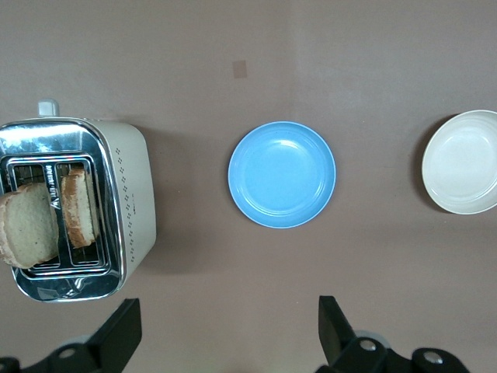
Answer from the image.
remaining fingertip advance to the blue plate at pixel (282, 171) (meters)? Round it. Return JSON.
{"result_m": 0.41}
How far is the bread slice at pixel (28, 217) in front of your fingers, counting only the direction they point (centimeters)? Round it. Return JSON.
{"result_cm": 21}
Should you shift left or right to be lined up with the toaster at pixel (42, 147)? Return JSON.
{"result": "left"}
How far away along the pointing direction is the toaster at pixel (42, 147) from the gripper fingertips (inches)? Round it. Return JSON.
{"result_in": 8}
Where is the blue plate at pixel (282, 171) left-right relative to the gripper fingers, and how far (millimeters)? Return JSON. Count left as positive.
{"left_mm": -68}
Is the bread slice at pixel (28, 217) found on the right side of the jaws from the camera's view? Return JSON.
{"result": false}
